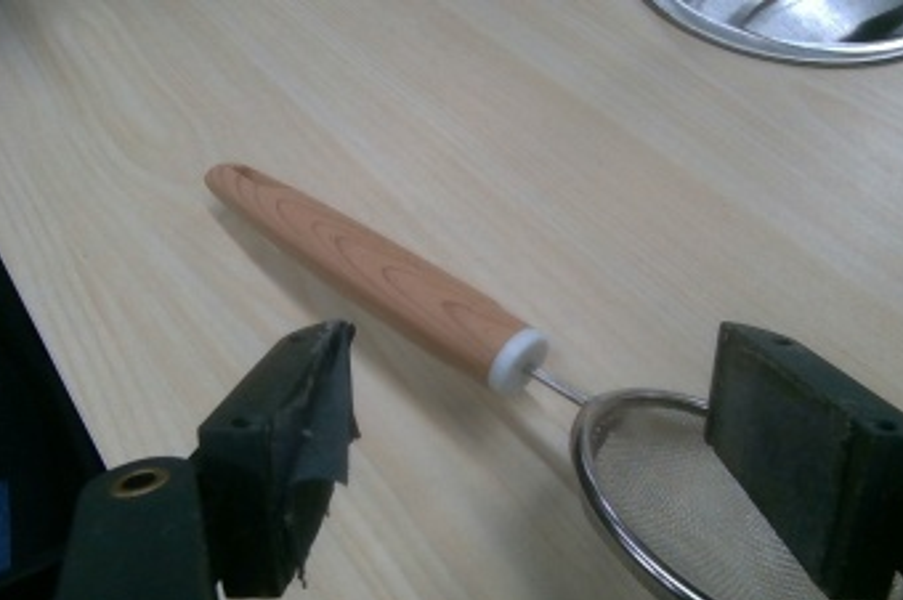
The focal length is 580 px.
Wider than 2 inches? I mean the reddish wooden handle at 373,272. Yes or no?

No

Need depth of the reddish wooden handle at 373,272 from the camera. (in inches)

I'd say 5.6 inches.

